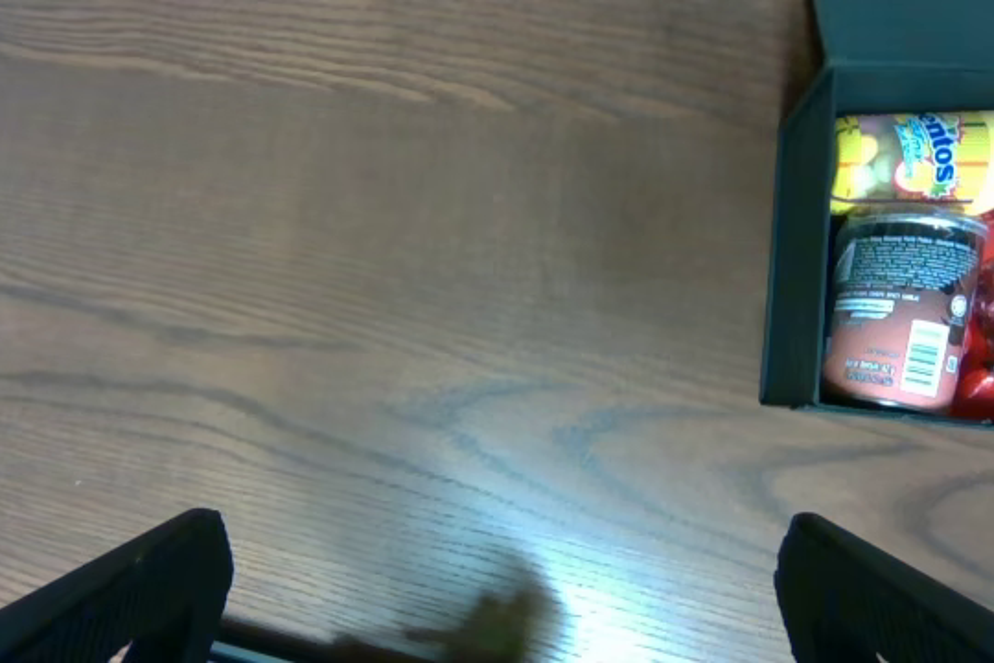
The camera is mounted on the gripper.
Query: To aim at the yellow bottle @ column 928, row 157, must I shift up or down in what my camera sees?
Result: up
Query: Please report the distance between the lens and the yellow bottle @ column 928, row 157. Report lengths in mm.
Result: 320
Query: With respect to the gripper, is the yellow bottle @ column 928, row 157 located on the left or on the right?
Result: right
